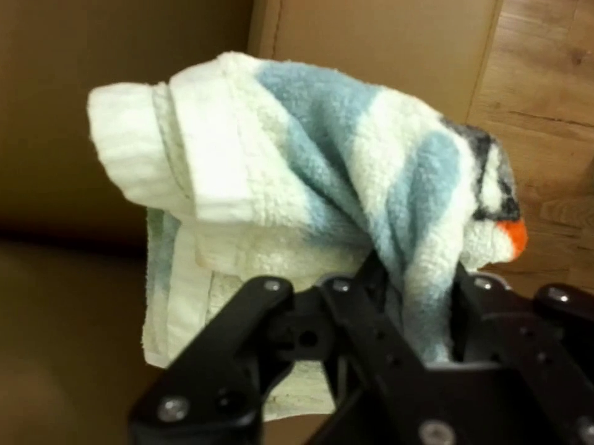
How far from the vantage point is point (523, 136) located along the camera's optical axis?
0.903 meters

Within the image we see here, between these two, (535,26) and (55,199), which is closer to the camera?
(55,199)

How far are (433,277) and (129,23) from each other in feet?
1.184

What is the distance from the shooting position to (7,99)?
1.324 feet

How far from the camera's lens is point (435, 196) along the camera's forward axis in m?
0.135

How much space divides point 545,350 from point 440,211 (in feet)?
0.171

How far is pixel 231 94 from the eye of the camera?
0.511ft

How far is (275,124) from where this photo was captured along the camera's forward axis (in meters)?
0.154

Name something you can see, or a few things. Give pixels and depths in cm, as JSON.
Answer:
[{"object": "towel", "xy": [312, 148], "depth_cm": 15.2}]

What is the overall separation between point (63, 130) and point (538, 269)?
94.3 centimetres

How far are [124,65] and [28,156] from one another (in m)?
0.120

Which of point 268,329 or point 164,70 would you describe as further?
point 164,70

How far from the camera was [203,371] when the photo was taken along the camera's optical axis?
9.6cm

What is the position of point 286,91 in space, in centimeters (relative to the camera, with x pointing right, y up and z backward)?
(-0.4, 4.5, -15.6)

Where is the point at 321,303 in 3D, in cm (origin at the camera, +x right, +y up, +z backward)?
(0.7, -2.3, -12.7)

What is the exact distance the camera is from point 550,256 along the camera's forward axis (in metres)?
0.968

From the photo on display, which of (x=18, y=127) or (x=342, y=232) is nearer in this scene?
(x=342, y=232)

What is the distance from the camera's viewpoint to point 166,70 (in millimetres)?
400
